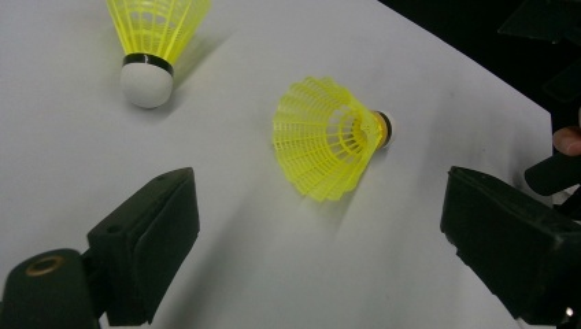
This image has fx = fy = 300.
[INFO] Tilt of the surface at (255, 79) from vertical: 90 deg
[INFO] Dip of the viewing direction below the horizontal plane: 54 deg
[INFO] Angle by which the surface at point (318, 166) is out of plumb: 83 deg
